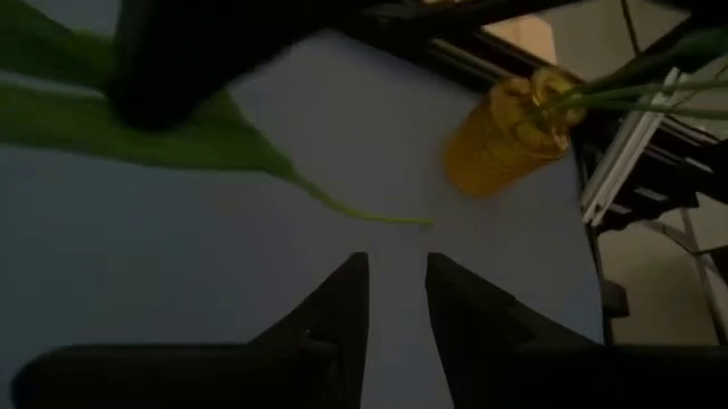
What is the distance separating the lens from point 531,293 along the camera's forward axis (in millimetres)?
298

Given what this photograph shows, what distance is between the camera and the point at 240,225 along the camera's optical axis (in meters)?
0.232

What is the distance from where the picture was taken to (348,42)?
33.3 cm

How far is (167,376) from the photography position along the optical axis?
3.6 centimetres

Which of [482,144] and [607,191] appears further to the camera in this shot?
[607,191]

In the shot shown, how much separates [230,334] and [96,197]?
0.110m

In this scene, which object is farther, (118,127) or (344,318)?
(118,127)

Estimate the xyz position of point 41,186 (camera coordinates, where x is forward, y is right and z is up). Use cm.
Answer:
(20.0, -17.8, 1.2)

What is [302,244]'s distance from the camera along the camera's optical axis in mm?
242

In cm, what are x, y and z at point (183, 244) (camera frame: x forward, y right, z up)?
(21.6, -10.7, -2.1)

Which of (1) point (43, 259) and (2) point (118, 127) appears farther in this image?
(1) point (43, 259)

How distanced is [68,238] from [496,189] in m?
0.293

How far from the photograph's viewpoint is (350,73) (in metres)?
0.320

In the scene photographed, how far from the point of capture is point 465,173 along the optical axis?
300 millimetres

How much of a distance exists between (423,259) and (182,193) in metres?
0.169

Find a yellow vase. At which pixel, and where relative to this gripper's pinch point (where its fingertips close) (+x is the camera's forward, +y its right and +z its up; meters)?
(506, 131), offset (0.144, 0.087, 0.072)

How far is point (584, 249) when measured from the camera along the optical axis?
1.121ft

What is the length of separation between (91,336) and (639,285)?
6.216 feet
